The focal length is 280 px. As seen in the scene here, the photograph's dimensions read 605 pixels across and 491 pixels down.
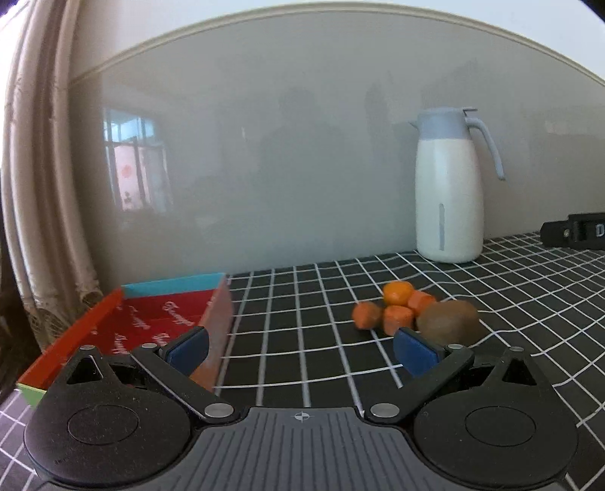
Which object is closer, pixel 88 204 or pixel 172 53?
pixel 172 53

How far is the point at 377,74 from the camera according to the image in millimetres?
444

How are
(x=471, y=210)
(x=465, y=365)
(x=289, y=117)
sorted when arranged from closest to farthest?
(x=465, y=365), (x=471, y=210), (x=289, y=117)

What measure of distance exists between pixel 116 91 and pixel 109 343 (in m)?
0.52

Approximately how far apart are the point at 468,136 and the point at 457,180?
0.08 meters

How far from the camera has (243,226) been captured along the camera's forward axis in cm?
51.7

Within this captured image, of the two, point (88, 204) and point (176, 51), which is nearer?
point (176, 51)

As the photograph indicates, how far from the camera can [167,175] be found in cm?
48.8

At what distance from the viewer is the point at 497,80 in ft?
1.43

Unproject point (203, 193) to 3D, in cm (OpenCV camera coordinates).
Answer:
(-18.6, -12.9, 50.0)

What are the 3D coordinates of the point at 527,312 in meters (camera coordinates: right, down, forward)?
(0.263, 0.060, 0.250)

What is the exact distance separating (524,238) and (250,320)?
58.8 cm

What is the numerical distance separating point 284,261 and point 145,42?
0.58 meters

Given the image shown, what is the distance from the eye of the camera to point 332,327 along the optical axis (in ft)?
0.99

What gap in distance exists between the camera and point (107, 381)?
0.206 feet

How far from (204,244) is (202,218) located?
0.167 feet

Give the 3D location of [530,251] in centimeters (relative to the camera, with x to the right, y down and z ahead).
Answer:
(44.2, -2.0, 41.8)

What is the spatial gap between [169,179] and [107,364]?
501mm

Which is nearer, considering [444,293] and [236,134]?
[444,293]

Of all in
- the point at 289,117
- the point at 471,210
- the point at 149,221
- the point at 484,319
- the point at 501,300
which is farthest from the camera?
the point at 149,221

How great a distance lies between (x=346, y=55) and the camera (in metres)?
0.43

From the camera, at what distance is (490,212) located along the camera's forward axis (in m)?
0.52

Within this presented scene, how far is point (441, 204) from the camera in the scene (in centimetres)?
40.2
